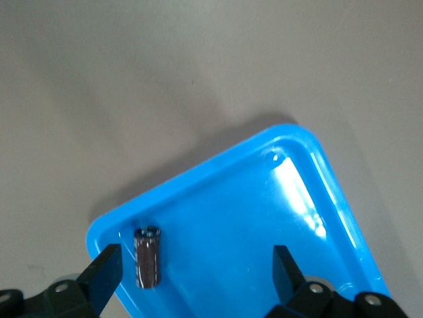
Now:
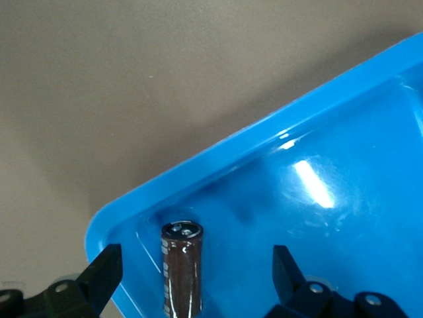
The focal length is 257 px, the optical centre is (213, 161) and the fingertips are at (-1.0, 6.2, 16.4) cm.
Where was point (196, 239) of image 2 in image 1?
[155, 238]
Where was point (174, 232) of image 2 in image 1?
[142, 234]
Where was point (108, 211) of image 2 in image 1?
[100, 222]
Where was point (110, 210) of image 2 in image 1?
[101, 221]
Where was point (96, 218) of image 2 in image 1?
[93, 226]
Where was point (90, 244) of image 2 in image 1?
[89, 243]
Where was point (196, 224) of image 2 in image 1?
[157, 229]
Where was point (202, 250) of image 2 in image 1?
[160, 245]
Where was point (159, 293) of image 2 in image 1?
[133, 272]
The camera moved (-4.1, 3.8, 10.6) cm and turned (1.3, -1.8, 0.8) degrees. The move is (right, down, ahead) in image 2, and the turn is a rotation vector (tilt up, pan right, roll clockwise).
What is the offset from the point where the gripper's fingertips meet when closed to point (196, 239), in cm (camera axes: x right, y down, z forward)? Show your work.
In image 1: (155, 238)
Lens distortion: small
Corrected for the turn = (155, 238) rotated by (-1.3, 1.8, -0.8) degrees = (164, 245)
Disparity in x = 164 - 196 = -32 px
Pixels from centre = 164 - 213 = -49 px
Depth = (focal length × move right - pixels from centre × move ahead) / disparity = (257 × (-4.1) - (-49) × 10.6) / (-32) = (-1053.7 - (-519.4)) / (-32) = -534.3 / (-32) = 16.7 cm
Right of the camera = (x - centre x) × depth / focal length = (196 - 213) × 16.7 / 257 = -1.1 cm
Down from the camera = (y - centre y) × depth / focal length = (239 - 161) × 16.7 / 257 = 5.1 cm
From the fingertips = (right, down, depth) - fingertips = (-1.1, 5.1, 16.7) - (-1.0, 6.2, 16.4) = (-0.1, -1.1, 0.3) cm
Is that point where the fingertips would close? maybe
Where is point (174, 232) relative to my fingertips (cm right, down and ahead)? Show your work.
In image 1: (142, 234)
Lens distortion: small
Corrected for the turn = (142, 234) rotated by (-1.3, 1.8, -0.8) degrees = (151, 241)
Disparity in x = 151 - 174 = -23 px
Pixels from centre = 151 - 213 = -62 px
Depth = (focal length × move right - pixels from centre × move ahead) / disparity = (257 × (-4.1) - (-62) × 10.6) / (-23) = (-1053.7 - (-657.2)) / (-23) = -396.5 / (-23) = 17.2 cm
Right of the camera = (x - centre x) × depth / focal length = (174 - 213) × 17.2 / 257 = -2.6 cm
Down from the camera = (y - centre y) × depth / focal length = (232 - 161) × 17.2 / 257 = 4.8 cm
From the fingertips = (right, down, depth) - fingertips = (-2.6, 4.8, 17.2) - (-1.0, 6.2, 16.4) = (-1.6, -1.4, 0.8) cm
Is that point where the fingertips would close? maybe
